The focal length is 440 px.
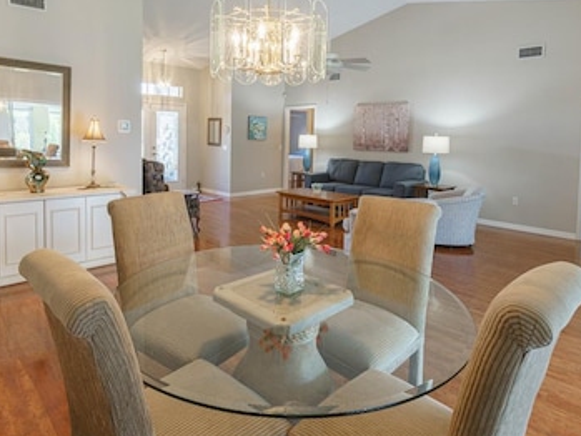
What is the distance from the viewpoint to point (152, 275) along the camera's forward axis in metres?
2.31

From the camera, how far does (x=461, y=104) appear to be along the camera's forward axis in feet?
22.1

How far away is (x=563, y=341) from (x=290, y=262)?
2207 millimetres

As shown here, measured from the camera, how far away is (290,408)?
1330 mm

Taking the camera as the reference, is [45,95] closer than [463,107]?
Yes

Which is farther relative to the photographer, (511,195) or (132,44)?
(511,195)

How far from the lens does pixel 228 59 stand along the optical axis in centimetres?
277

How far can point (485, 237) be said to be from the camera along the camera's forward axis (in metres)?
6.06

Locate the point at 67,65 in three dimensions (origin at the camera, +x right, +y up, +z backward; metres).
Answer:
(-2.09, 1.43, -3.95)

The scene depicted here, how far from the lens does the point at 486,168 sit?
6632 mm

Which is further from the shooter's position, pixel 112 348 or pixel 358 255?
pixel 358 255

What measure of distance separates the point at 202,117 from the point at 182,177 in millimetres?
1327

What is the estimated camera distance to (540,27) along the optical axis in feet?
19.1

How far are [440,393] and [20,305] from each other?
293cm

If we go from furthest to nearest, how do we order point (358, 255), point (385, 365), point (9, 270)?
point (9, 270) → point (358, 255) → point (385, 365)

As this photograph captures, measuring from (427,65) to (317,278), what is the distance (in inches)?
226

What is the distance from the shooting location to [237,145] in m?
8.71

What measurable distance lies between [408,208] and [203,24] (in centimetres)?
505

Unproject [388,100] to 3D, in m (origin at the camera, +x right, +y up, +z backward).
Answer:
(1.67, 2.03, -7.50)

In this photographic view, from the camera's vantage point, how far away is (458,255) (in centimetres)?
518

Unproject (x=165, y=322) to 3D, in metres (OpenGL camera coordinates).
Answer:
(-0.54, -0.44, -1.93)

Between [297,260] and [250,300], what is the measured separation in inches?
10.3

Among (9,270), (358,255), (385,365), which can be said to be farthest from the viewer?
(9,270)
